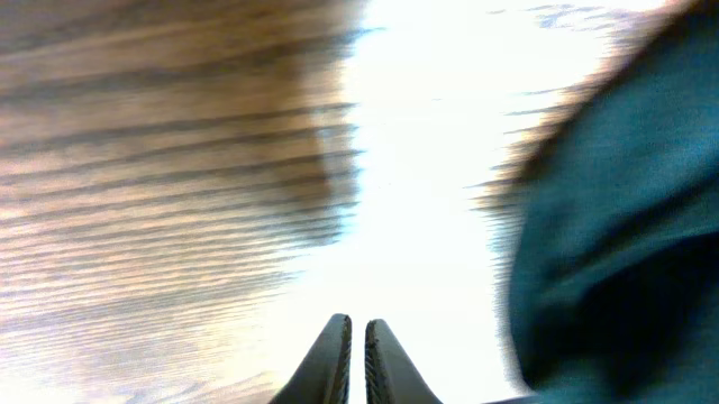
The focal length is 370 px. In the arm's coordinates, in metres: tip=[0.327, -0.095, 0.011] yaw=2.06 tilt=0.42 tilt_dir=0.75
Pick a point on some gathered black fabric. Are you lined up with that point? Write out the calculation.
Gathered black fabric: at (615, 286)
Spot straight below the gripper: (349, 260)
Offset right in the image ~ 0.084 m
Offset up in the image ~ -0.012 m
Image right, in the arm's axes = (cos(yaw), sin(yaw)) = (cos(2.06), sin(2.06)) = (-0.470, 0.883)
Image up, in the arm's axes = (-sin(yaw), cos(yaw)) = (-0.883, -0.470)
Move = offset right * image right + offset up * image up = 0.084 * (-0.470, 0.883) + (-0.012) * (-0.883, -0.470) = (-0.029, 0.080) m
Target = tip + move = (0.327, -0.095) + (-0.029, 0.080) = (0.298, -0.015) m
Distance to move = sqrt((-0.029)**2 + 0.080**2) = 0.085 m
Lined up (within 0.02 m)? 0.085 >= 0.02, so no
